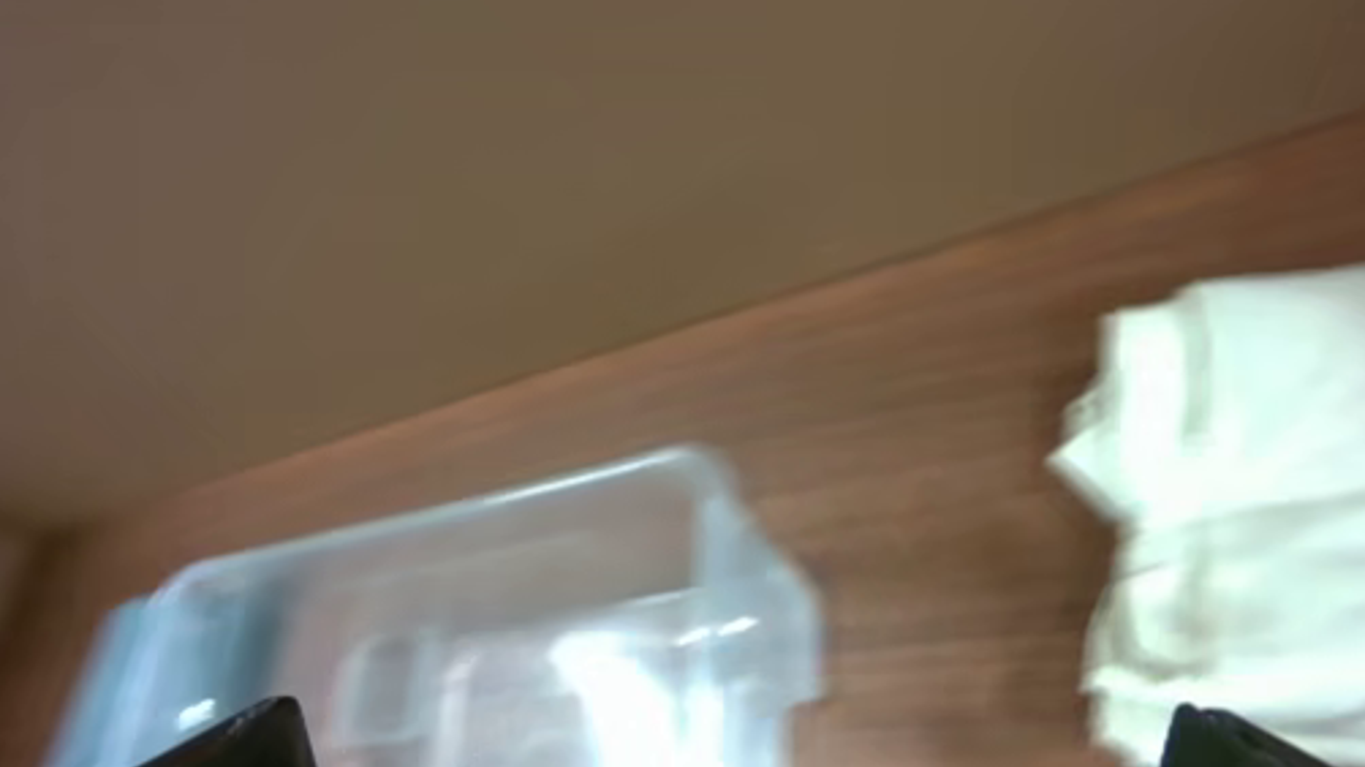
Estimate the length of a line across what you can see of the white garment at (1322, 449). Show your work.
Actual size ~ 18.8 cm
Opposite edges: (1300, 272), (1362, 766)
Size in the image = sqrt((1362 - 1300)**2 + (766 - 272)**2) = 498 px
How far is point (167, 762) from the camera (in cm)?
7.4
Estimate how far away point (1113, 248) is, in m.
0.473
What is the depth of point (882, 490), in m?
0.476
